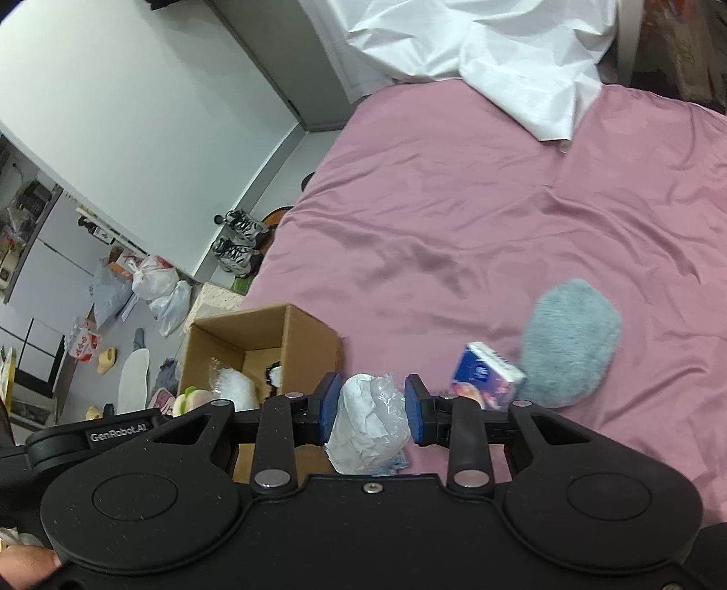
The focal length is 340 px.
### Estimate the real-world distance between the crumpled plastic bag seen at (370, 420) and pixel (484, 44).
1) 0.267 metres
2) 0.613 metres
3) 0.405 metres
2

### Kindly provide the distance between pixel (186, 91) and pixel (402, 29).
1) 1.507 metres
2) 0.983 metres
2

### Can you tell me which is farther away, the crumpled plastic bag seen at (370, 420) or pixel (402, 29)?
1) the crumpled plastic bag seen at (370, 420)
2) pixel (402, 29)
2

